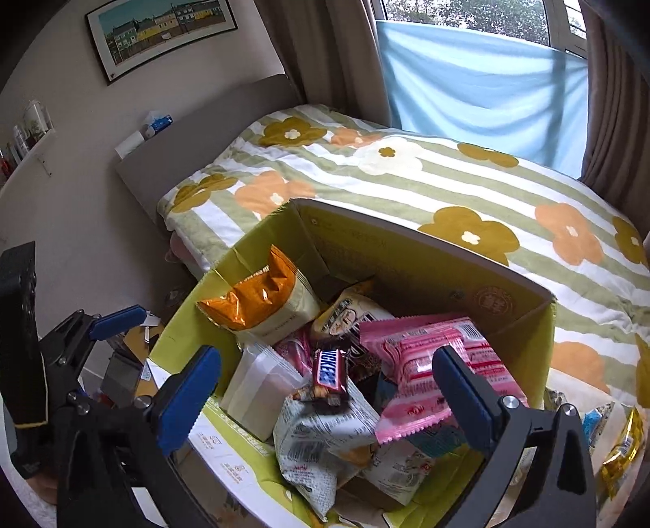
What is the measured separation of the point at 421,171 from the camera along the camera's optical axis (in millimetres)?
770

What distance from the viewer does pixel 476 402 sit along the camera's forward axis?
0.067 metres

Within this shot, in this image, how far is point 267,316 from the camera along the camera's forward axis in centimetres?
23.2

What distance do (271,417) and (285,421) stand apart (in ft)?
0.182

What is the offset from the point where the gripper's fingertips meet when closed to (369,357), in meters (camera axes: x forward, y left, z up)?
(0.096, -0.040, -0.038)

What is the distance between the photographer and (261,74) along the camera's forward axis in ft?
3.337

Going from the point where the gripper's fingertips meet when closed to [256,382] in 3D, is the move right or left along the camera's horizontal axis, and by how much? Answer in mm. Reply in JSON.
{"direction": "left", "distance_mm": 68}

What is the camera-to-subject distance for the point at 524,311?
0.565ft

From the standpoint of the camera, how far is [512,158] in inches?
27.43

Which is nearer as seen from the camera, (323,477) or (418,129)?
(323,477)

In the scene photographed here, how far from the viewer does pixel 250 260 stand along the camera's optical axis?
276mm

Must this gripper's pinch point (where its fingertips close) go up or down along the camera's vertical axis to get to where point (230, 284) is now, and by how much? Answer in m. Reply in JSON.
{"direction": "up", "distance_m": 0.029}

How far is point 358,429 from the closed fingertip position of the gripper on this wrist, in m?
0.066

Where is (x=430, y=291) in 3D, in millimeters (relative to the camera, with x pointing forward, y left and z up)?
(246, -110, -14)

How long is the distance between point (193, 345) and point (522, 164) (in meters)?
1.124

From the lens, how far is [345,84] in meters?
1.127

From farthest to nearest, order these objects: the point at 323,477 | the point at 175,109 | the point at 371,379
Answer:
the point at 175,109
the point at 371,379
the point at 323,477

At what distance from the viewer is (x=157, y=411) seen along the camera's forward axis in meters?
0.058

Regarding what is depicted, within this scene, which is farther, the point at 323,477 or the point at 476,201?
the point at 476,201

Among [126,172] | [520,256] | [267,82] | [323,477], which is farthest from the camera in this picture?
[267,82]

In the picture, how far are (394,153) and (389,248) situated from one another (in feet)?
2.545

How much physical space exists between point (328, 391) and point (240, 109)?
1321 millimetres

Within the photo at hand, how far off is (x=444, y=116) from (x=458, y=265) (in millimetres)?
1266

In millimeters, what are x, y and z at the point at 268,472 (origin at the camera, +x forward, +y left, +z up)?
(166, 50, -170)

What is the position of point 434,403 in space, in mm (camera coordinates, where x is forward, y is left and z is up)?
(131, -67, -78)

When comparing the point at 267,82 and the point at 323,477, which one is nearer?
the point at 323,477

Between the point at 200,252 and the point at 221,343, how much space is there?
0.481 meters
